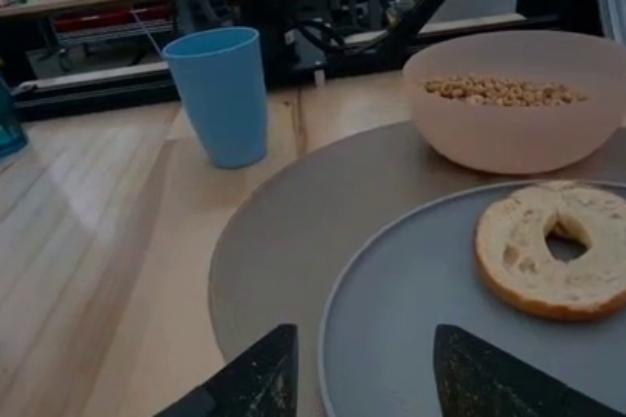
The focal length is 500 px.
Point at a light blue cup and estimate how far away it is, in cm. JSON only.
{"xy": [214, 57], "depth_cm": 37.4}
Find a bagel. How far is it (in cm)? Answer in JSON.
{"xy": [577, 290], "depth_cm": 25.2}
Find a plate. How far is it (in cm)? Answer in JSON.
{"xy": [409, 288], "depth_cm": 28.0}
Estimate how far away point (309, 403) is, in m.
0.237
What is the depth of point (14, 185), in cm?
47.1
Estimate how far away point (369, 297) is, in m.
0.276
